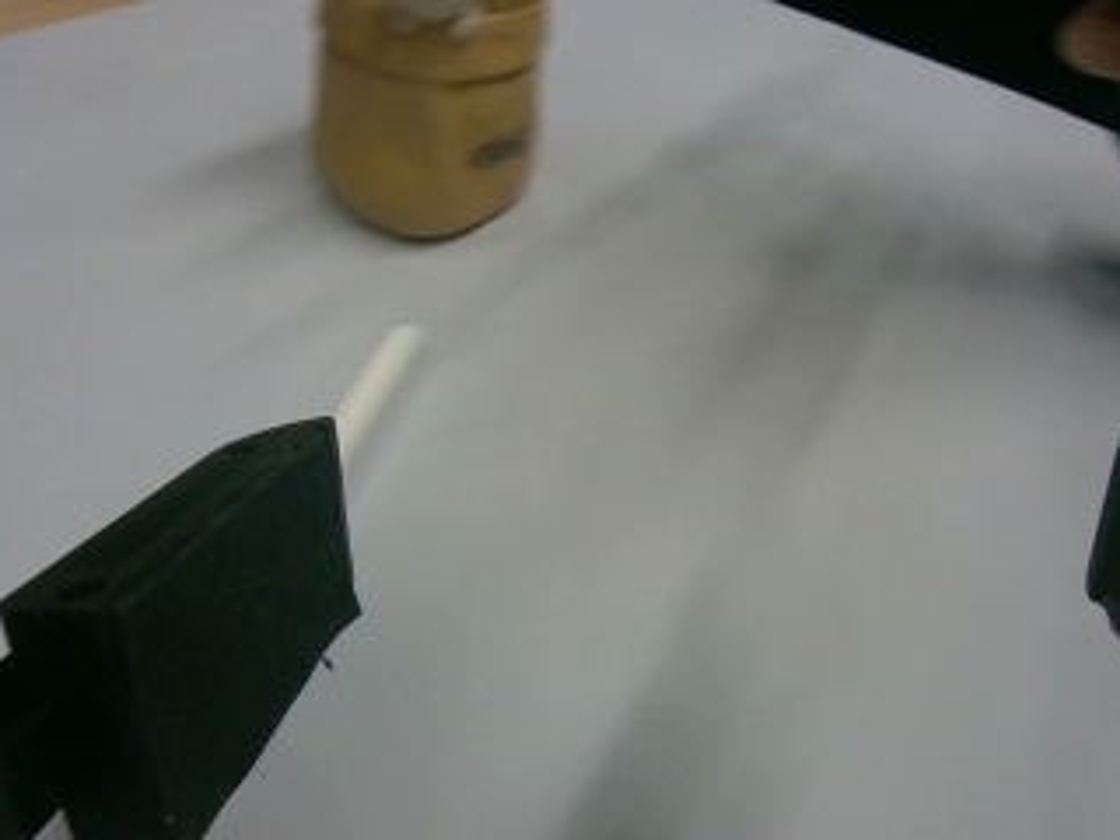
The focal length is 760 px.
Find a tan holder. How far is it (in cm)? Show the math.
Position in the image: (428, 89)
Opposite edges: (316, 119), (533, 119)
Apparent span = 533 - 316 = 217 px
Real span ≈ 7.4 cm
Depth = focal length × real span / apparent span = 760 × 7.4 / 217 = 25.9 cm
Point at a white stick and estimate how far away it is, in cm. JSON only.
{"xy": [397, 351], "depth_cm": 22.5}
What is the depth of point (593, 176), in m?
0.332
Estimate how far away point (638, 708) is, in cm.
17.9
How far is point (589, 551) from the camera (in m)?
0.206
